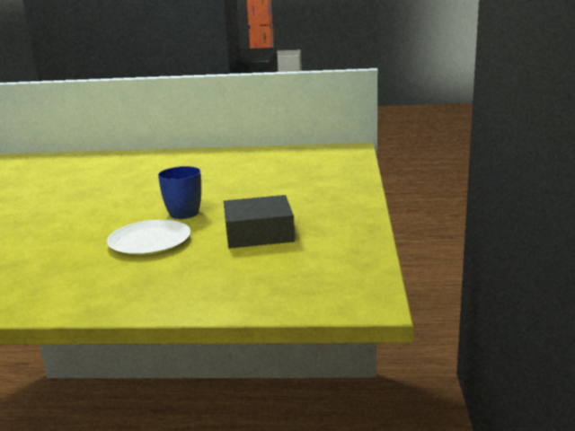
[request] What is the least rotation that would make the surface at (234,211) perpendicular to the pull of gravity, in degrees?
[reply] 0°
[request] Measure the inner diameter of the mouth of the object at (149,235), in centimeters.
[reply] 14.7 cm
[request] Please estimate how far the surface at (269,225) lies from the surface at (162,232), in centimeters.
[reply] 22.3 cm
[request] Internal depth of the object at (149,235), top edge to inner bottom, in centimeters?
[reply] 1.0 cm
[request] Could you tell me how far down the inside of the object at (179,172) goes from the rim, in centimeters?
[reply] 8.5 cm
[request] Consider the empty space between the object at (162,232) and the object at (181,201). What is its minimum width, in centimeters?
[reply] 3.2 cm
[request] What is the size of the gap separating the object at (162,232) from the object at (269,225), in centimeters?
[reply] 6.6 cm
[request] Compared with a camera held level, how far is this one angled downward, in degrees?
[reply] 22°
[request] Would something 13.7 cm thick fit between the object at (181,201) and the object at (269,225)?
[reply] no
